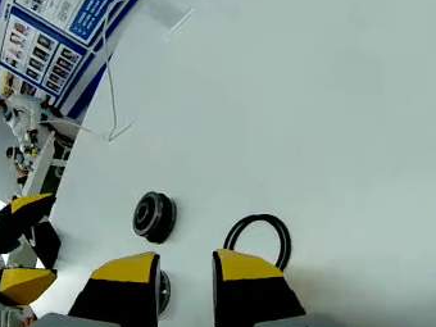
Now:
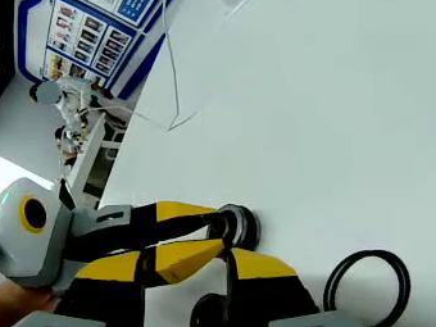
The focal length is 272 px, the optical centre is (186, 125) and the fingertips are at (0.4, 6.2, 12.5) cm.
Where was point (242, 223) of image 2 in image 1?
[159, 207]
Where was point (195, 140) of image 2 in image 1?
[129, 147]
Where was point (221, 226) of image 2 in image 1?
[142, 211]
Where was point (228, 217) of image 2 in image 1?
[149, 202]
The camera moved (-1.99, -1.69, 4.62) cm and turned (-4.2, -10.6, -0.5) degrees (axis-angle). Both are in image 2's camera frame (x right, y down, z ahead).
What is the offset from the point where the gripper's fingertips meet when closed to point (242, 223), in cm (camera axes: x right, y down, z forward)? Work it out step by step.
Match in image 1: (159, 207)
Lens distortion: too large to triangulate
Depth by eye ≈ 17.3 cm
Right of the camera ≈ 3.8 cm
Down from the camera ≈ 6.6 cm
From the fingertips = (right, down, depth) - fingertips = (3.8, 6.6, 17.3) - (0.4, 6.2, 12.5) = (3.4, 0.4, 4.8) cm
Between the fingers? no
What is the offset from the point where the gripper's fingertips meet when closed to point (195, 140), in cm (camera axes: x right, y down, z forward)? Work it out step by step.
Match in image 1: (129, 147)
Lens distortion: small
With the camera's turn undone = (129, 147) rotated by (4.2, 10.6, 0.5) degrees = (180, 126)
Parallax in x = 180 - 195 = -15 px
Pixels from centre = 180 - 186 = -6 px
Depth = (focal length · move right - pixels from centre · move ahead) / parallax = (272 · (-1.99) - (-6) · 4.62) / (-15) = (-541.28 - (-27.72)) / (-15) = -513.56 / (-15) = 34.2 cm
Right of the camera = (x - centre x) · depth / focal length = (195 - 186) · 34.2 / 272 = 1.1 cm
Down from the camera = (y - centre y) · depth / focal length = (140 - 125) · 34.2 / 272 = 1.9 cm
From the fingertips = (right, down, depth) - fingertips = (1.1, 1.9, 34.2) - (0.4, 6.2, 12.5) = (0.7, -4.3, 21.7) cm
Between the fingers? no
